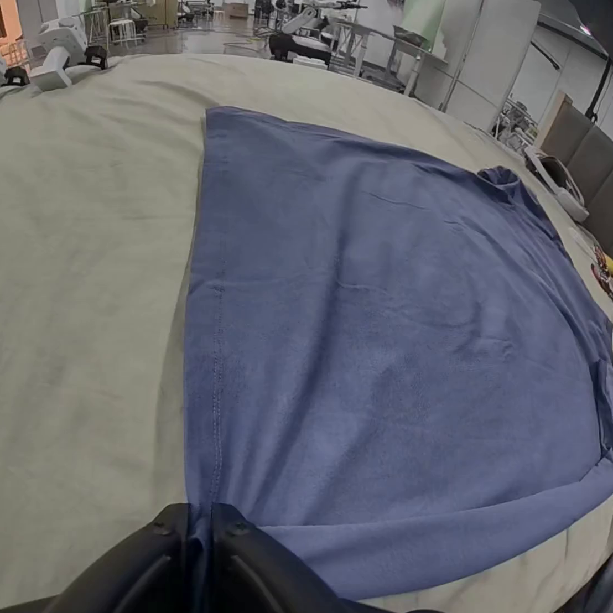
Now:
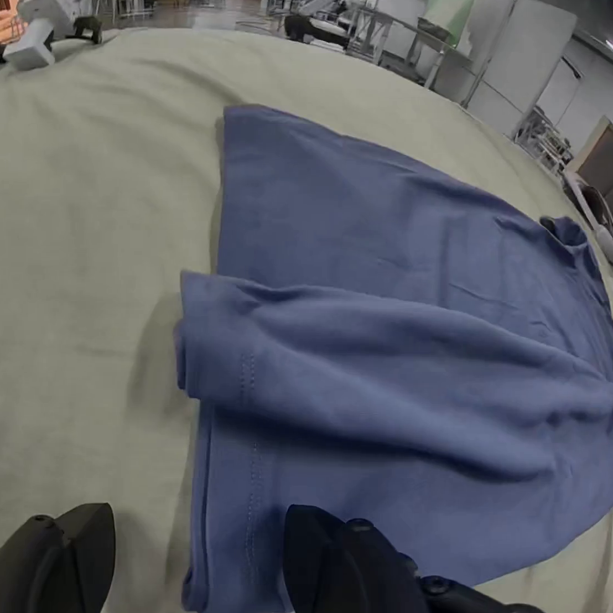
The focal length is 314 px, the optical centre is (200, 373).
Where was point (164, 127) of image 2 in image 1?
[169, 125]
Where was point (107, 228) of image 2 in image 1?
[139, 174]
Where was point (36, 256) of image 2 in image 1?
[95, 188]
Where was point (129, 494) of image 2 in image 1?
[158, 278]
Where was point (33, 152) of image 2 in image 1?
[79, 141]
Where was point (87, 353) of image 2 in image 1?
[132, 223]
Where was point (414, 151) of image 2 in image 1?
[354, 131]
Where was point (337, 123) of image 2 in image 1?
[292, 117]
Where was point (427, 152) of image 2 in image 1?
[367, 132]
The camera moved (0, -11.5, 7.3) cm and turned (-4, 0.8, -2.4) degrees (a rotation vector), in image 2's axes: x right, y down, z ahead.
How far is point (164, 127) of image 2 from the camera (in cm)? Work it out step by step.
Same point in image 1: (169, 125)
Lens distortion: too large to triangulate
Estimated depth: about 19.3 cm
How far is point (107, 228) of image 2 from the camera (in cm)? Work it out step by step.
Same point in image 1: (139, 174)
Lens distortion: too large to triangulate
Estimated depth: about 15.0 cm
